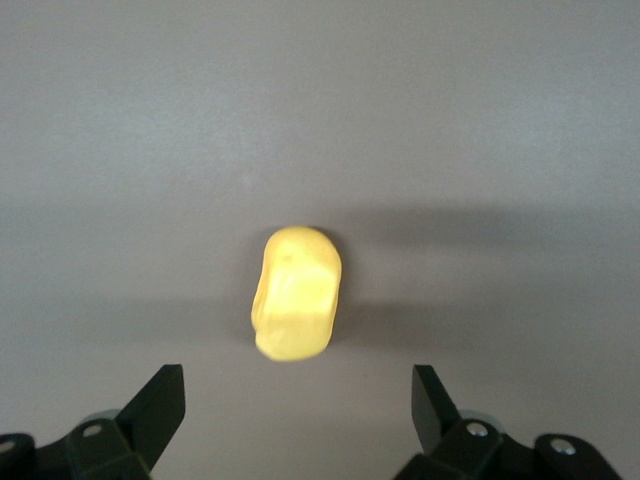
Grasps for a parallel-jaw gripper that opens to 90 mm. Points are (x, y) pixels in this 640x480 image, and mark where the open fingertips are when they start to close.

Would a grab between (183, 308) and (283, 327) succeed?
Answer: No

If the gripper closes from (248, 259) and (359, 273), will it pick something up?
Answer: Yes

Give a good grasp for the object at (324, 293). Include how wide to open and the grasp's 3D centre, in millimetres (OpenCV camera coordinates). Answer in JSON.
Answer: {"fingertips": [[247, 279], [352, 297]], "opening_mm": 78, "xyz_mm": [-17, 32, 286]}

